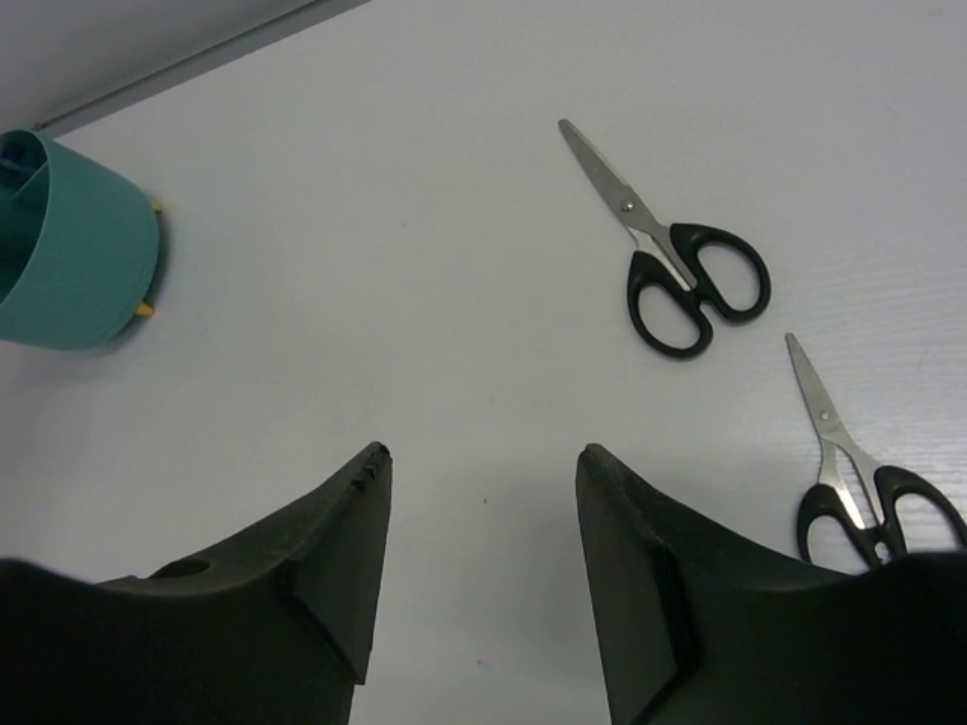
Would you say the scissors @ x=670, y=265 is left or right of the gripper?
Right
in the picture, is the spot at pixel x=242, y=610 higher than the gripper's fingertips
No
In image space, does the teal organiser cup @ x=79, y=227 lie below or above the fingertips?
Above
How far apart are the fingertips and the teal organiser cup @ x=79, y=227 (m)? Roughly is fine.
0.39 m
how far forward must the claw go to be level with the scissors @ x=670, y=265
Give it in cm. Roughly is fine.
15 cm
